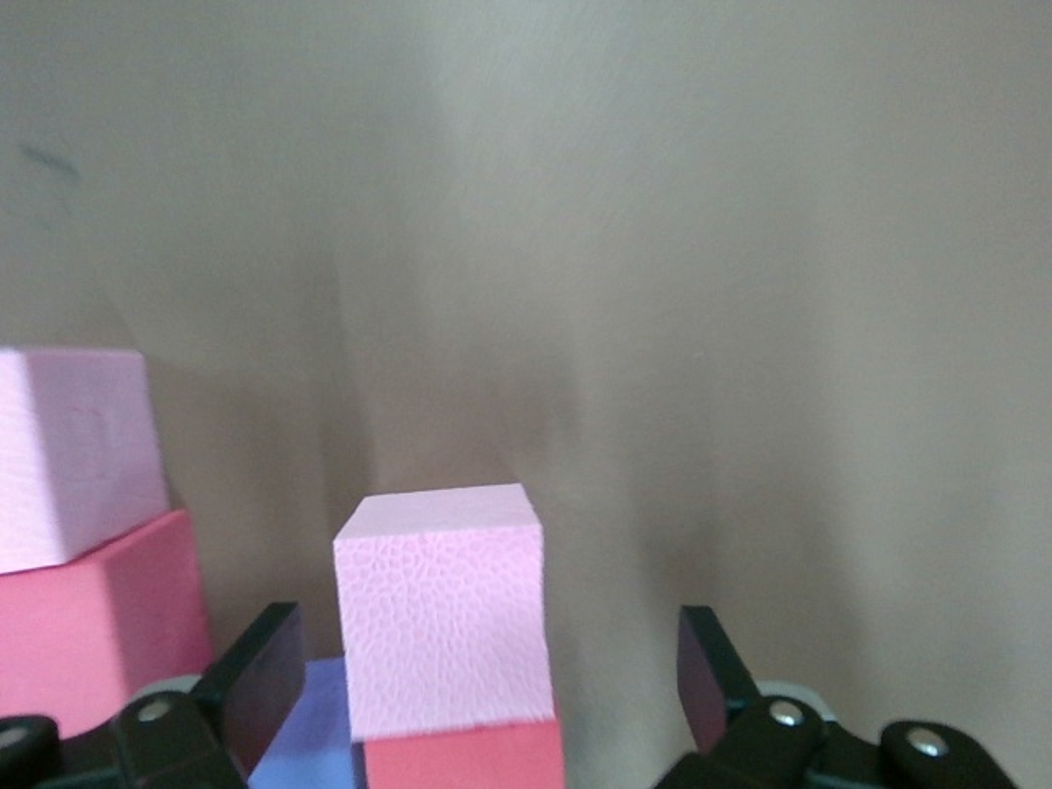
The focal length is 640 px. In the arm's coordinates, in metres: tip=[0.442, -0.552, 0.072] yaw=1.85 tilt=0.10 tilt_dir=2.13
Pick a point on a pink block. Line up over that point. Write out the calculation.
Pink block: at (439, 567)
Spot straight below the gripper: (491, 642)
Error right in the image ≈ -0.012 m
Error up in the image ≈ 0.020 m
Image right, in the arm's axes = (cos(yaw), sin(yaw)) = (cos(1.85), sin(1.85)) = (-0.276, 0.961)
Image up, in the arm's axes = (-sin(yaw), cos(yaw)) = (-0.961, -0.276)
Move = error right × image right + error up × image up = -0.012 × (-0.276, 0.961) + 0.020 × (-0.961, -0.276) = (-0.016, -0.017) m
New position = tip + move = (0.442, -0.552) + (-0.016, -0.017) = (0.426, -0.569) m
Length of the move = √((-0.016)² + (-0.017)²) = 0.023 m
Lined up before moving (within 0.02 m)? 0.023 ≥ 0.02, so no
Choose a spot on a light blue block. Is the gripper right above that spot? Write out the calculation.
Light blue block: at (308, 755)
Spot straight below the gripper: (491, 642)
Error right in the image ≈ -0.054 m
Error up in the image ≈ -0.042 m
Image right, in the arm's axes = (cos(yaw), sin(yaw)) = (cos(1.85), sin(1.85)) = (-0.276, 0.961)
Image up, in the arm's axes = (-sin(yaw), cos(yaw)) = (-0.961, -0.276)
Move = error right × image right + error up × image up = -0.054 × (-0.276, 0.961) + (-0.042) × (-0.961, -0.276) = (0.055, -0.040) m
New position = tip + move = (0.442, -0.552) + (0.055, -0.040) = (0.497, -0.592) m
Length of the move = √(0.055² + (-0.040)²) = 0.068 m
Lined up (within 0.02 m)? 0.068 ≥ 0.02, so no
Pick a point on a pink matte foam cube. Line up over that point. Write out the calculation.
Pink matte foam cube: at (101, 625)
Spot straight below the gripper: (491, 642)
Error right in the image ≈ -0.112 m
Error up in the image ≈ -0.001 m
Image right, in the arm's axes = (cos(yaw), sin(yaw)) = (cos(1.85), sin(1.85)) = (-0.276, 0.961)
Image up, in the arm's axes = (-sin(yaw), cos(yaw)) = (-0.961, -0.276)
Move = error right × image right + error up × image up = -0.112 × (-0.276, 0.961) + (-0.001) × (-0.961, -0.276) = (0.032, -0.107) m
New position = tip + move = (0.442, -0.552) + (0.032, -0.107) = (0.474, -0.659) m
Length of the move = √(0.032² + (-0.107)²) = 0.112 m
Lined up before moving (within 0.02 m)? 0.112 ≥ 0.02, so no
